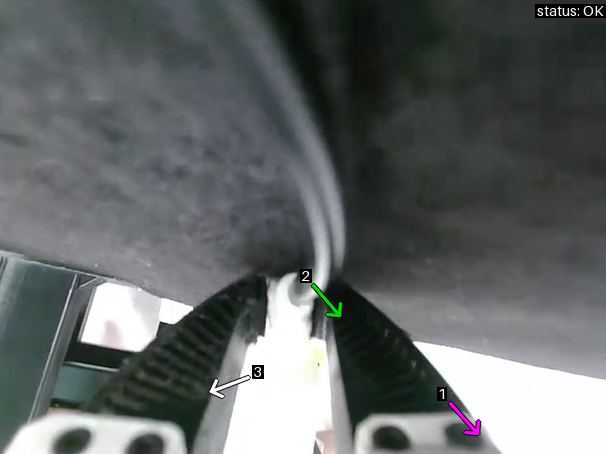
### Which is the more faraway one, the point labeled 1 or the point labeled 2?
The point labeled 2.

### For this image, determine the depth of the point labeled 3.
8.8 cm.

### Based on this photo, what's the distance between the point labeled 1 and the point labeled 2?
4.3 cm.

